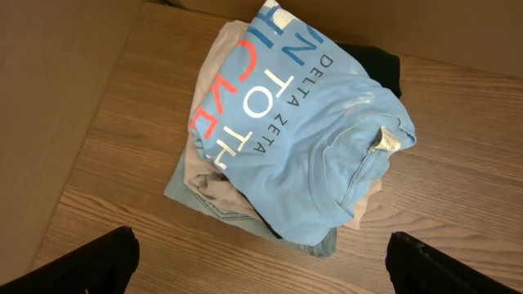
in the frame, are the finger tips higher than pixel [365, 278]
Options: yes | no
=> yes
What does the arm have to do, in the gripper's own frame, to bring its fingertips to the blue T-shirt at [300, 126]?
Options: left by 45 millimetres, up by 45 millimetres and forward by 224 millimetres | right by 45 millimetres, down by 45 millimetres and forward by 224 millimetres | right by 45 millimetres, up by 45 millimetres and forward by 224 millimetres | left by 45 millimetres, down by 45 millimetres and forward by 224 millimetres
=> right by 45 millimetres, down by 45 millimetres and forward by 224 millimetres
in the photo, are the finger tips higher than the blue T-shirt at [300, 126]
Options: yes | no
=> no
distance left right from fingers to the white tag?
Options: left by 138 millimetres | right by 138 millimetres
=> right by 138 millimetres
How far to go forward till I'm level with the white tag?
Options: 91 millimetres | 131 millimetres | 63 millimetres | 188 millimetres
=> 188 millimetres
